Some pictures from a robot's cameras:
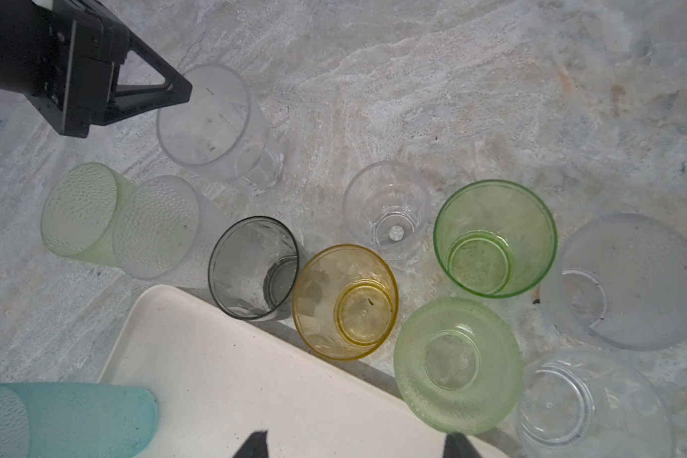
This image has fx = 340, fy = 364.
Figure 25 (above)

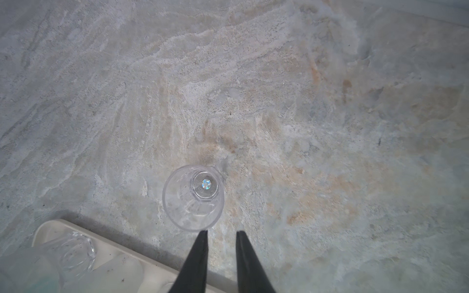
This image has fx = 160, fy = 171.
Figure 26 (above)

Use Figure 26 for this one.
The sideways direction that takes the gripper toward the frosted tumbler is left.
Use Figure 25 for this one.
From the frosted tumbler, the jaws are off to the right as seen in the photo.
